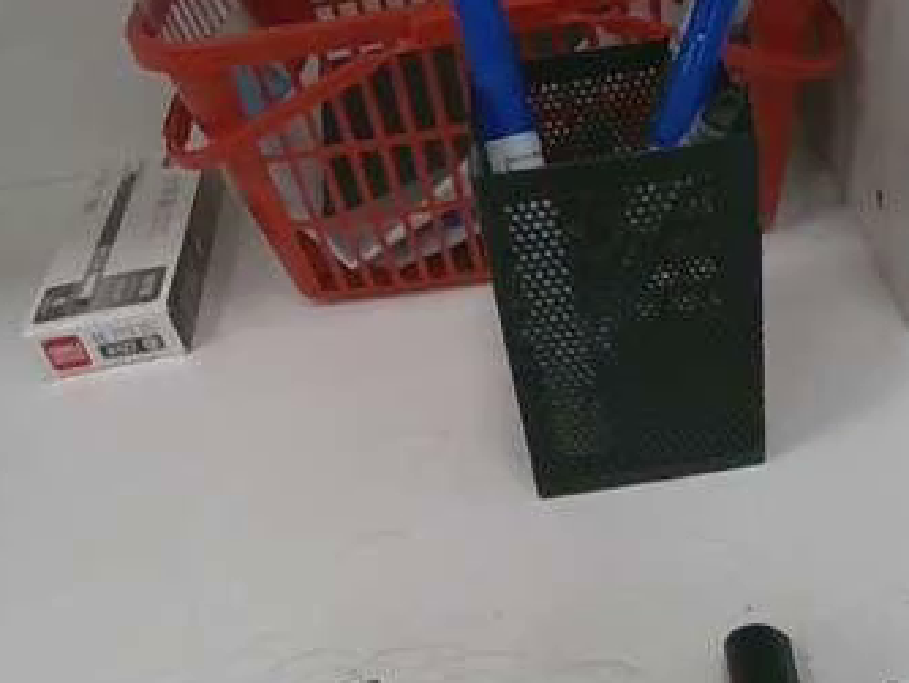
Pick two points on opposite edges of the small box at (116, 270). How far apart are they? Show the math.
Physical size ≈ 6.3 cm
Endpoints: (56, 258), (203, 289)
Size in pixels = sqrt((203 - 56)^2 + (289 - 258)^2) = 150 px
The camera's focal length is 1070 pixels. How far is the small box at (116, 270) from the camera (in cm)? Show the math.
Depth = focal length * physical size / size in pixels = 1070 * 6.3 / 150 = 44.9 cm
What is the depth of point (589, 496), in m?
0.329
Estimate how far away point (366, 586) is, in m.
0.314
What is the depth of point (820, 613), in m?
0.285
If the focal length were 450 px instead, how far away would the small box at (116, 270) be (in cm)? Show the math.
Depth = focal length * physical size / size in pixels = 450 * 6.3 / 150 = 18.9 cm
